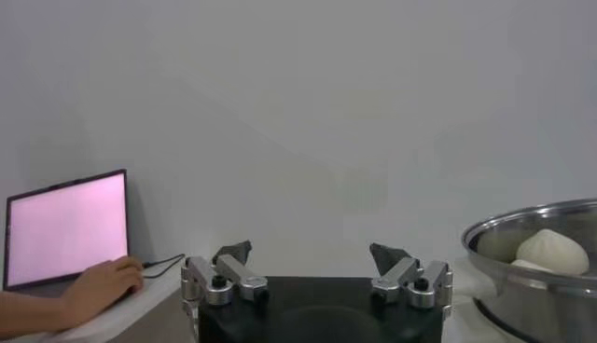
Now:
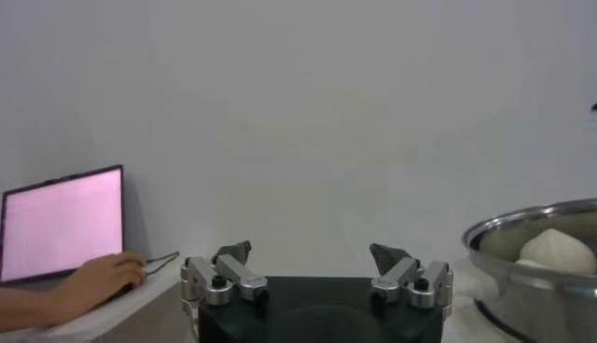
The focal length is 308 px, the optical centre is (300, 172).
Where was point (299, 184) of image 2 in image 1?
[301, 186]
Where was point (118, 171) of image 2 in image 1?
[121, 176]
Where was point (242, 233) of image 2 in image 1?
[243, 234]
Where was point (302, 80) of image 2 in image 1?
[302, 84]
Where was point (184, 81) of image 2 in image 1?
[185, 86]
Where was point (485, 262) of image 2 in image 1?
[483, 262]
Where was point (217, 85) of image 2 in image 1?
[218, 90]
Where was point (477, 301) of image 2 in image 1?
[476, 301]
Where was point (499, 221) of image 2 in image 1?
[496, 222]
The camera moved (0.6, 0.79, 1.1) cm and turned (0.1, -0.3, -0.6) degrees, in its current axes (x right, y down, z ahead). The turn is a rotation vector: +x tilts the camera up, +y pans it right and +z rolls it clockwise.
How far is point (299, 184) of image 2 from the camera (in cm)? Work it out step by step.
In image 1: (301, 186)
Lens distortion: small
Corrected for the turn = (301, 186) rotated by (-0.1, 0.3, 0.6) degrees = (302, 187)
Disparity in x = 302 - 299 = 3 px, too small to triangulate
Depth by eye: about 67.0 cm
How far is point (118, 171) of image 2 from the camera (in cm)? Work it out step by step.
In image 1: (121, 176)
Lens distortion: small
Corrected for the turn = (121, 176) rotated by (-0.1, 0.3, 0.6) degrees = (123, 175)
Disparity in x = 123 - 118 = 5 px, too small to triangulate
Depth by eye: about 71.0 cm
